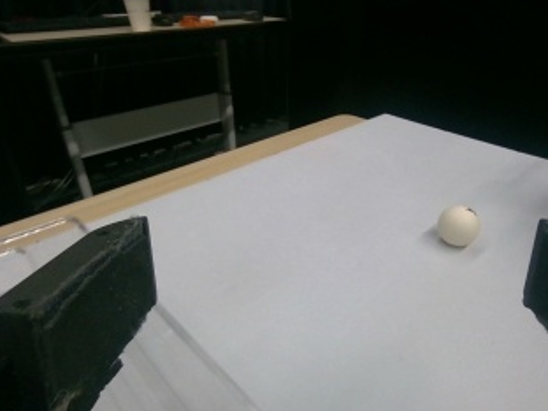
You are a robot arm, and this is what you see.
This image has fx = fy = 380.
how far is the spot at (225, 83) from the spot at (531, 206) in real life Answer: ~68.2 in
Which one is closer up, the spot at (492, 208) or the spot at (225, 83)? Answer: the spot at (492, 208)
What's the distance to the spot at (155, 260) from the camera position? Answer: ~14.6 in
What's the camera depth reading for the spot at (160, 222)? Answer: ~16.8 in
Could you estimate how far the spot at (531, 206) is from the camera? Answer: ~16.9 in
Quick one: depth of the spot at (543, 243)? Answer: ~2.8 in
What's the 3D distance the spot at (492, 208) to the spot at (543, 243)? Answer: ~16.3 in
